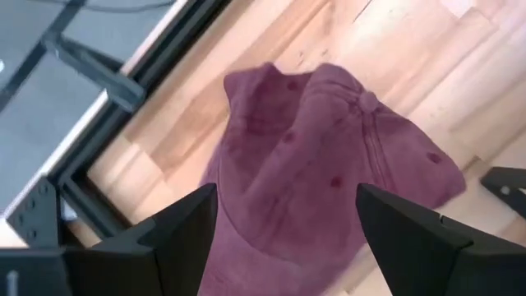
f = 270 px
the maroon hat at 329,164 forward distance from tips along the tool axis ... 0.08 m
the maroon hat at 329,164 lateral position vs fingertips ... right by 0.04 m
